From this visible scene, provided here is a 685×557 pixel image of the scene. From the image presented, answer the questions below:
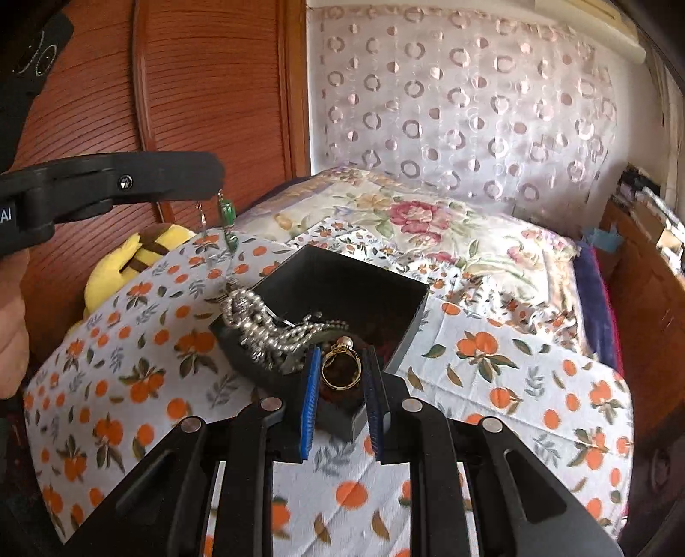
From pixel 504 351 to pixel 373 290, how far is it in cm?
14.5

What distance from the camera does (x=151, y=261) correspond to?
0.49 m

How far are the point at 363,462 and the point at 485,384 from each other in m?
0.12

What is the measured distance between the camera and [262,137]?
3.313ft

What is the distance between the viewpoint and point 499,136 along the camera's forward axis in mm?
1335

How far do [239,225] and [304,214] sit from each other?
0.814 ft

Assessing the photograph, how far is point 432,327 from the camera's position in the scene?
24.7cm

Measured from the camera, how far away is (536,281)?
70.3 cm

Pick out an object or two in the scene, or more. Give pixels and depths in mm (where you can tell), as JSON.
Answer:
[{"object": "silver bead chain", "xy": [274, 325]}, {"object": "orange-print cloth", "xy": [513, 385], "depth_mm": 189}, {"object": "gold pearl ring", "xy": [340, 364]}, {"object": "green-bead necklace", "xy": [226, 214]}, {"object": "wooden wardrobe", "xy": [192, 86], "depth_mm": 602}, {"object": "yellow plush toy", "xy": [141, 253], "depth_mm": 489}]

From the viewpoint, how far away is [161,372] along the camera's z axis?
0.21m

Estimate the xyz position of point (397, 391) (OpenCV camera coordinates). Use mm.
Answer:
(20, 36, 87)

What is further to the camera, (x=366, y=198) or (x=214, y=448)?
(x=366, y=198)

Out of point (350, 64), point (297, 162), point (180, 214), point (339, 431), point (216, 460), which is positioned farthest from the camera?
point (350, 64)

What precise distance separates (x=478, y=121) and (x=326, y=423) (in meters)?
1.96

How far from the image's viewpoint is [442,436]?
0.202ft

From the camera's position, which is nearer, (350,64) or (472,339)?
(472,339)

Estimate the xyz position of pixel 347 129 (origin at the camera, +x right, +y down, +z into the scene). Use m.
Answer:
(0.058, -1.288, 1.859)

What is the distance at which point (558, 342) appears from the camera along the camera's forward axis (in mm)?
504
